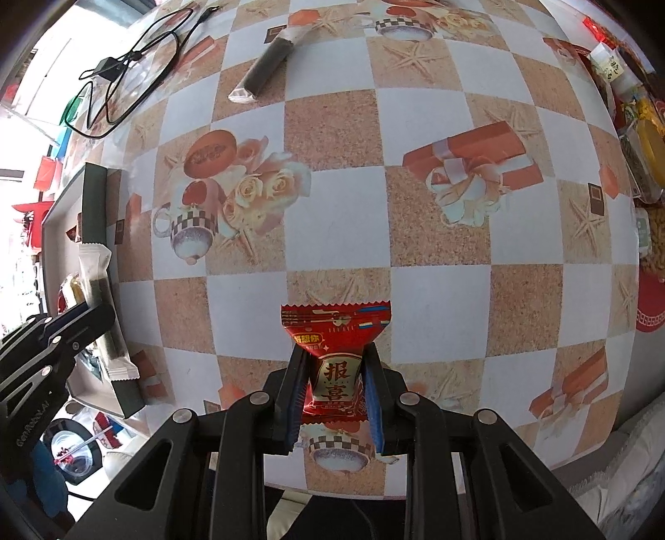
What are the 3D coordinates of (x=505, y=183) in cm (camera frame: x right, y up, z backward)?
(11.1, 6.6, -13.1)

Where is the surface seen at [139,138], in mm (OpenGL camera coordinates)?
(-207, 153, -178)

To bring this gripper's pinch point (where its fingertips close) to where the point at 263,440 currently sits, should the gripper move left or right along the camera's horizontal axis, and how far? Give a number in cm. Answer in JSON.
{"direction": "left", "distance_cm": 2.2}

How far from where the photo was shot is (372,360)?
0.100 meters

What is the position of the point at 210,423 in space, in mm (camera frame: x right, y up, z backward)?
(-41, -46, -68)

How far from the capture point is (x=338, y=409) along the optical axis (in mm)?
110

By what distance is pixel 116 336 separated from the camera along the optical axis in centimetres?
12.9

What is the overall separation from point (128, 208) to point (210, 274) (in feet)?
0.436

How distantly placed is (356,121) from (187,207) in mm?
142

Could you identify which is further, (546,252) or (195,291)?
(195,291)

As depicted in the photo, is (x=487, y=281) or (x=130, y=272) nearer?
(x=487, y=281)

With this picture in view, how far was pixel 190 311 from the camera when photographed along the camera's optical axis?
18.2cm

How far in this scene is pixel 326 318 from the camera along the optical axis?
102 millimetres

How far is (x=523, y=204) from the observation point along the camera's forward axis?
13.0cm

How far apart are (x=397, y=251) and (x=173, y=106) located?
0.248 meters

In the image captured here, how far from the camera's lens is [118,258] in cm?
19.5

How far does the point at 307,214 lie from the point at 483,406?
0.183 m

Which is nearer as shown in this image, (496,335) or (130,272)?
(496,335)

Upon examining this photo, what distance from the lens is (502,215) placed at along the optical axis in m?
0.134

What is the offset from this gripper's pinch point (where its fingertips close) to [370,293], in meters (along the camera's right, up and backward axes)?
(0.021, 0.031, -0.026)

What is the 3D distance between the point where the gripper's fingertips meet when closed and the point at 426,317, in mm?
61

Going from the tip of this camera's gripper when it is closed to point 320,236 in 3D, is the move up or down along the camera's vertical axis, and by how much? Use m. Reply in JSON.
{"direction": "up", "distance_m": 0.066}

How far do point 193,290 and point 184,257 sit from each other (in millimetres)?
28

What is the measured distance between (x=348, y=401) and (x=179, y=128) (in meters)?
0.250

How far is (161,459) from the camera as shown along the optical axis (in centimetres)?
4.8
